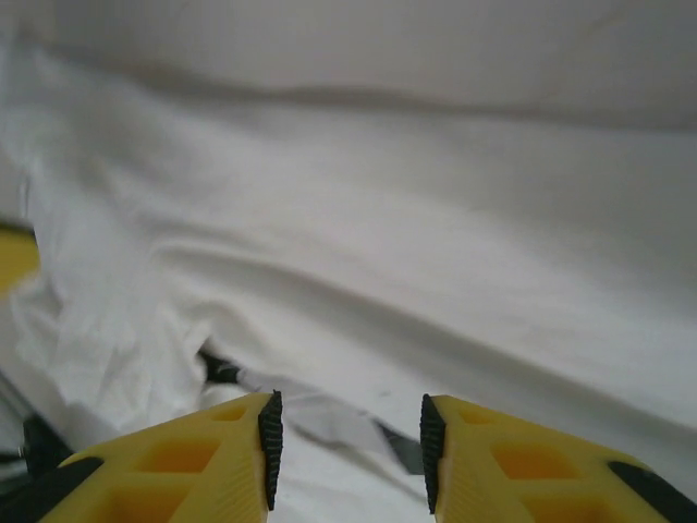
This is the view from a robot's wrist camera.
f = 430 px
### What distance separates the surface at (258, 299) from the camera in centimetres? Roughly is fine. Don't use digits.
twenty-one centimetres

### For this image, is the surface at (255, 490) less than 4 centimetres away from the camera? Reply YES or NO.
NO

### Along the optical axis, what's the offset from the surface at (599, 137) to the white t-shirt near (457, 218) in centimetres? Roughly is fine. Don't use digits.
three centimetres

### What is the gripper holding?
Nothing clearly held

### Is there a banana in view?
No, there is no banana in view.

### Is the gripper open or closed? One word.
Open

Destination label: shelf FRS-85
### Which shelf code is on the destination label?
The destination label says FRS-85.

